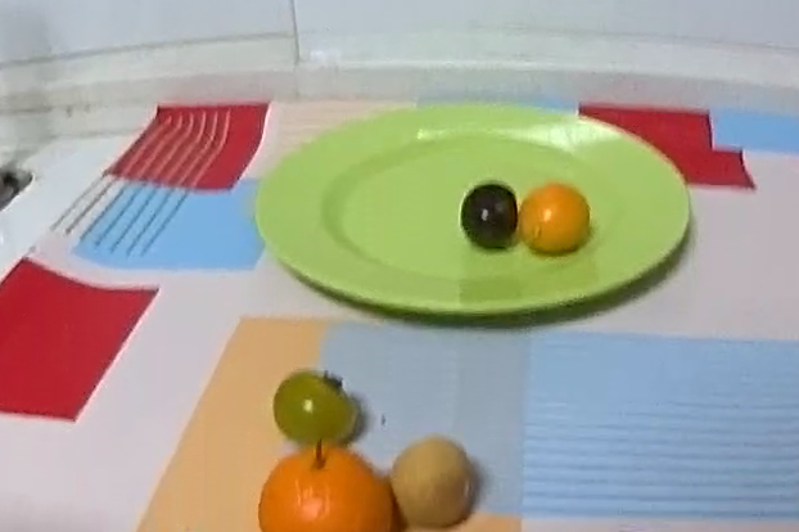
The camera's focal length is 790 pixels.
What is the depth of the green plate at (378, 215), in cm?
39.0
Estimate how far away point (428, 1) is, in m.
0.476
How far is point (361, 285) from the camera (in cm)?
33.1
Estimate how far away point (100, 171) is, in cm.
49.5
